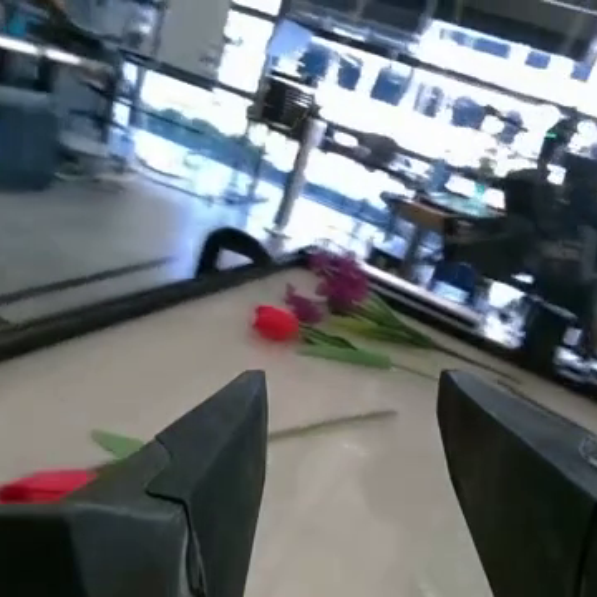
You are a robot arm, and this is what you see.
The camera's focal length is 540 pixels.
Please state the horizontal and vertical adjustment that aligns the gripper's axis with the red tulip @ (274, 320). 4.2 centimetres left and 15.0 centimetres down
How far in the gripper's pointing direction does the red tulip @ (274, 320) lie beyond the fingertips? 41.8 centimetres
